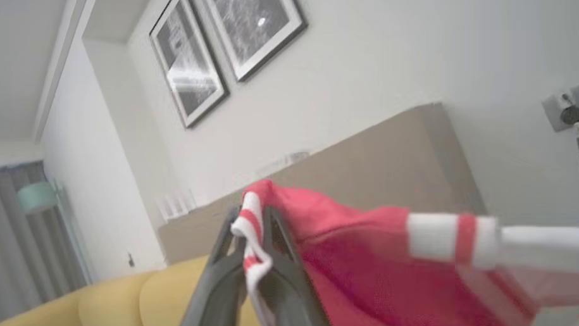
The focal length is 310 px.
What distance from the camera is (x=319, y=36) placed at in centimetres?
119.1

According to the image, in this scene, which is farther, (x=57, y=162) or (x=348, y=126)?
(x=57, y=162)

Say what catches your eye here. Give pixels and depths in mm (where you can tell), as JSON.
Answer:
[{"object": "yellow sofa", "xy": [113, 310], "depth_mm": 1431}, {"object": "red garment", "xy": [385, 279]}]

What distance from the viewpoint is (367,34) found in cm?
109.0

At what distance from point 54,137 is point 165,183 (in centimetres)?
156.9

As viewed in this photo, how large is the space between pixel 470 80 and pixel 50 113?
3020mm

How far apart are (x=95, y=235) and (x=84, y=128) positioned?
87.1 centimetres

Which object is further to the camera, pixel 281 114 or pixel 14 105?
pixel 14 105

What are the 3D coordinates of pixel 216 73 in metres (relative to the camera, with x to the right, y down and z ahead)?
(-0.351, -0.429, 1.496)

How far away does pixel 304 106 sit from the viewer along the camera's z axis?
1.269m

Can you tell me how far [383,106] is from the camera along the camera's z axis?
1.091m

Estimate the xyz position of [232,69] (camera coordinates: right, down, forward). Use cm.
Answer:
(-26.5, -42.8, 144.5)

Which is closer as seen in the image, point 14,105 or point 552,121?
point 552,121

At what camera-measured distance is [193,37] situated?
1.557m

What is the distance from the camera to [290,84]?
1296mm

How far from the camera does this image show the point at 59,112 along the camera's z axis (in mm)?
2331

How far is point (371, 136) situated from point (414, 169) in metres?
0.139

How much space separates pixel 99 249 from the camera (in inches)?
90.44
